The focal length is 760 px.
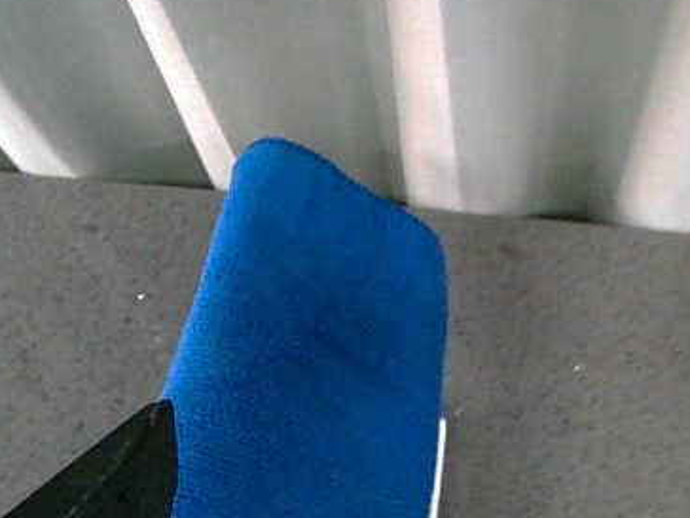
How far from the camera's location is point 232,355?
0.265 metres

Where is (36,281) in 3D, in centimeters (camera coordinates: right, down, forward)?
(-20.2, 1.5, 51.5)

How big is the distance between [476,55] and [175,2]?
0.154m

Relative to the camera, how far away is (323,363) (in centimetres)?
28.5

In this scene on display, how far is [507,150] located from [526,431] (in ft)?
0.532

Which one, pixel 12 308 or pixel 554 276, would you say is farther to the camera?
pixel 12 308

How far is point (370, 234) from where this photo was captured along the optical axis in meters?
0.329

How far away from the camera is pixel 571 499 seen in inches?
14.97

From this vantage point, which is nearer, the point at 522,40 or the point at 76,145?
the point at 522,40

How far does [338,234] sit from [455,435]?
0.155 m

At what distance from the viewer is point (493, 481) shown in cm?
39.3

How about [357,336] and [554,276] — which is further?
[554,276]

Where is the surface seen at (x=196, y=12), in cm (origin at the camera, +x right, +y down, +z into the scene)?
(-7.6, -12.7, 39.9)

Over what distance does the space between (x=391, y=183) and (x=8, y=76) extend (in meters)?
0.251

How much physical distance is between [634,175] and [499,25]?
0.145 meters

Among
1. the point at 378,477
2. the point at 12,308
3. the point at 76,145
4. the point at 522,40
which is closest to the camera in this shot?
the point at 378,477

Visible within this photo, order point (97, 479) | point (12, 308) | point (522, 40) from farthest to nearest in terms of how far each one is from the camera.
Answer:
point (12, 308) → point (522, 40) → point (97, 479)

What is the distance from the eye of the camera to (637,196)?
0.459m

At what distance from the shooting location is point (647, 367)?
1.373ft

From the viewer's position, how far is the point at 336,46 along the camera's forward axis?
1.479ft

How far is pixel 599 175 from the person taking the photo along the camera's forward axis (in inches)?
18.49

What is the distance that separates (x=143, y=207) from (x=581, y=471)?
0.339m

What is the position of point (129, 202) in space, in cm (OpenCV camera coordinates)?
(-15.0, -4.0, 54.6)
